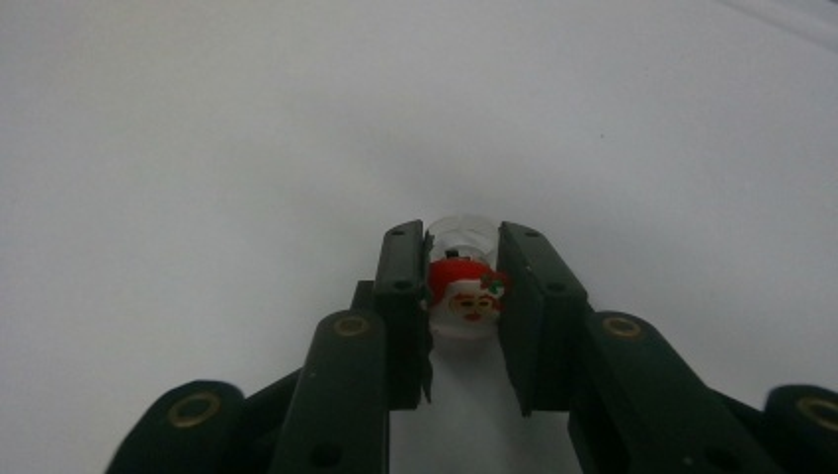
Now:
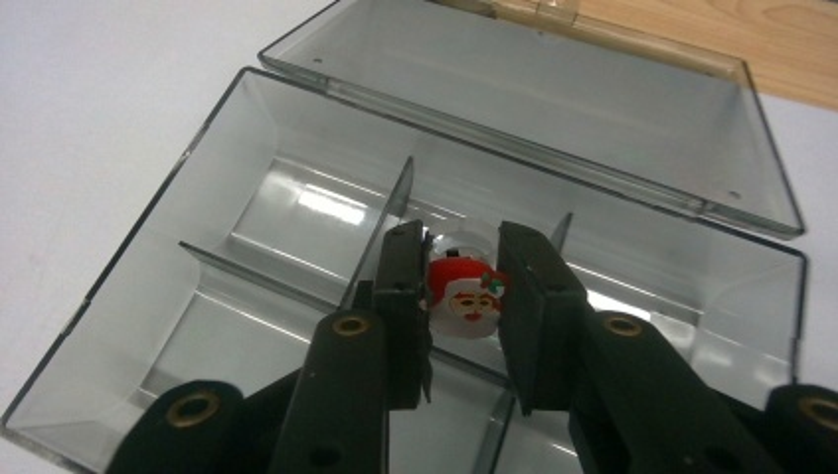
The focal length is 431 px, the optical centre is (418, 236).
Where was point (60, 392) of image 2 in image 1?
out of view
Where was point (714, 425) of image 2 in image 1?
on the gripper
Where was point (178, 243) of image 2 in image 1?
out of view
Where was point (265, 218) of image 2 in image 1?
out of view
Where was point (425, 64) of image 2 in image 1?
out of view
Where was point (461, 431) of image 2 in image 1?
out of view
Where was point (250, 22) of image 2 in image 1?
out of view
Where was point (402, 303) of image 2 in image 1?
on the gripper
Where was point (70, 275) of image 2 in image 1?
out of view
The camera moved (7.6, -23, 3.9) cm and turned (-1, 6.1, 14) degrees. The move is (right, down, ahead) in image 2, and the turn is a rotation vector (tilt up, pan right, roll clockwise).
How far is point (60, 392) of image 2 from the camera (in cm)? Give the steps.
In image 1: out of view, so can't triangulate
Depth by eye ≈ 12.0 cm
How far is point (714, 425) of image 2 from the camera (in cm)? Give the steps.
In image 1: it moves with the camera, so can't triangulate
Depth by eye ≈ 5.0 cm
